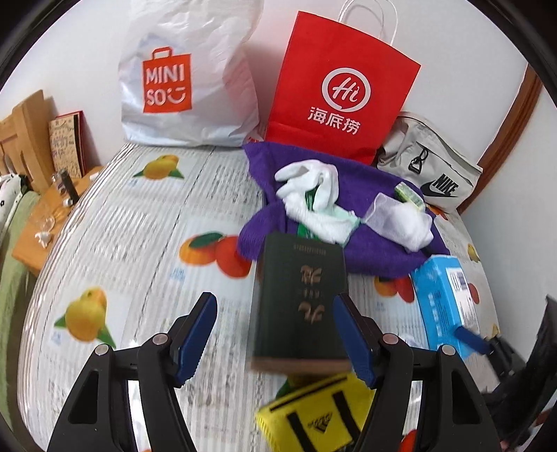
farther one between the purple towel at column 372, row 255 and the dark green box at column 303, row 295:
the purple towel
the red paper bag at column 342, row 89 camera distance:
0.302 meters
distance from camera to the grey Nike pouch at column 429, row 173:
0.389 meters
